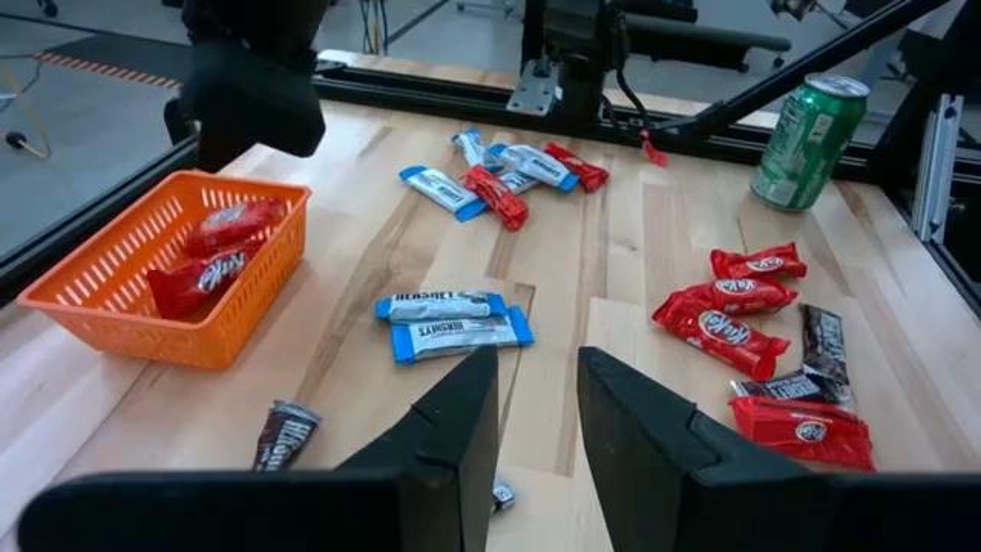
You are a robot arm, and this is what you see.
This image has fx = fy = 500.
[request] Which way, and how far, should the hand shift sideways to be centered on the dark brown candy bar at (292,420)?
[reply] 12.6 cm left
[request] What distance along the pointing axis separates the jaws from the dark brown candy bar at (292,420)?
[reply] 14.0 cm
